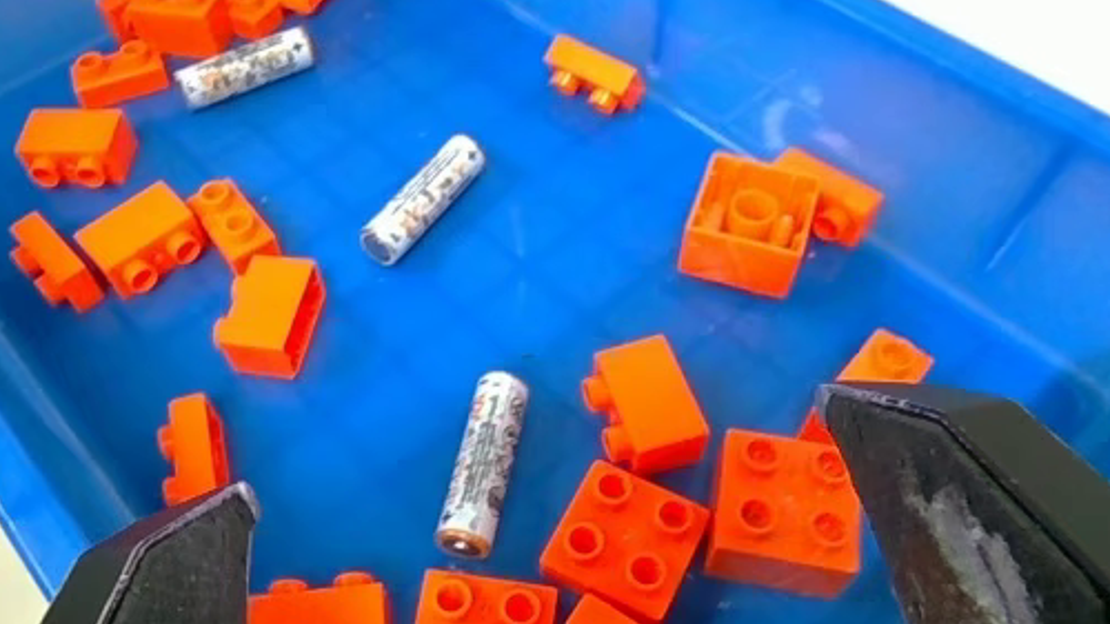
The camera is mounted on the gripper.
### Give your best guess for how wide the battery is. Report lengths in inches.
0.5 inches

